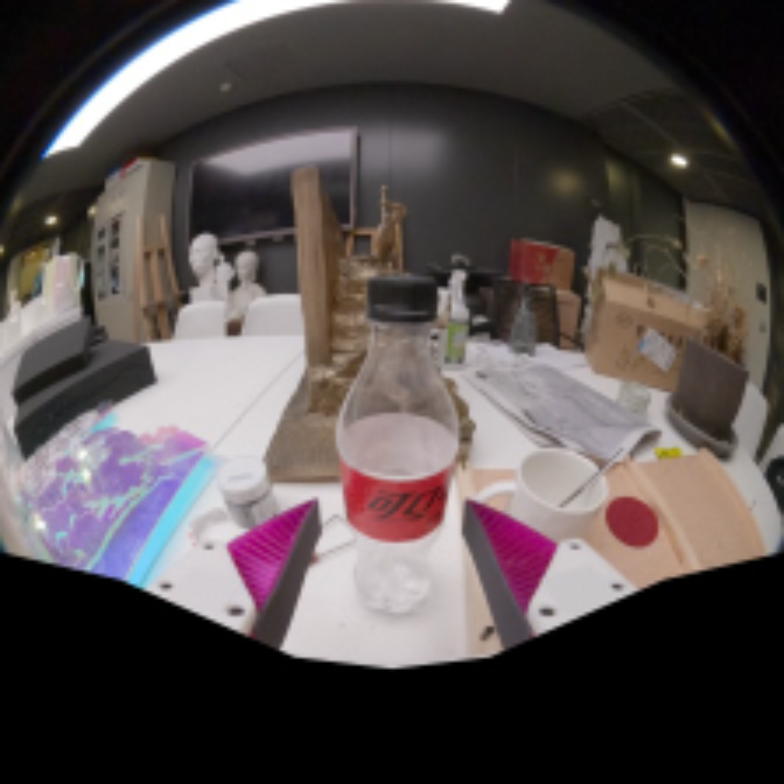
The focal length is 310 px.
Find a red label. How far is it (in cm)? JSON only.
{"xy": [386, 509], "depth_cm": 13.5}
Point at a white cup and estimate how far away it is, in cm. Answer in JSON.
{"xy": [544, 481], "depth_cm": 27.4}
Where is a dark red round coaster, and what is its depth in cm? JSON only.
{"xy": [631, 519], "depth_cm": 25.9}
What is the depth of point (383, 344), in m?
0.126
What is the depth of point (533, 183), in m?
1.857
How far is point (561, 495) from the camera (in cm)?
26.5
